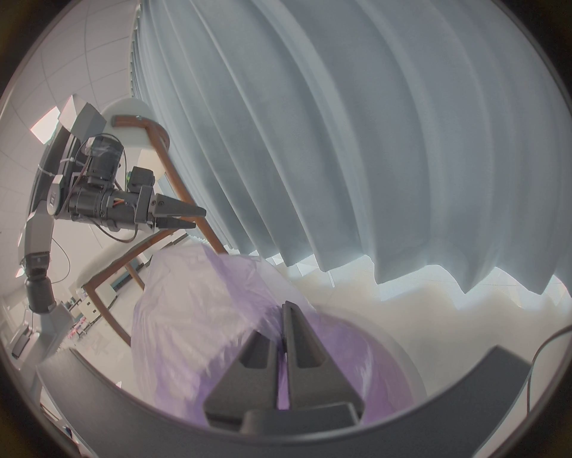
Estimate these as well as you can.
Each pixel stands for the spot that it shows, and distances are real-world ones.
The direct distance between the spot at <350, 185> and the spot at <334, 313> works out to 326 millimeters.
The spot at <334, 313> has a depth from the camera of 351 millimeters.
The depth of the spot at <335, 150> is 339 millimeters.
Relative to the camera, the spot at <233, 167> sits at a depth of 573 millimeters.
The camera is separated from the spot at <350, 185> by 371 millimeters.
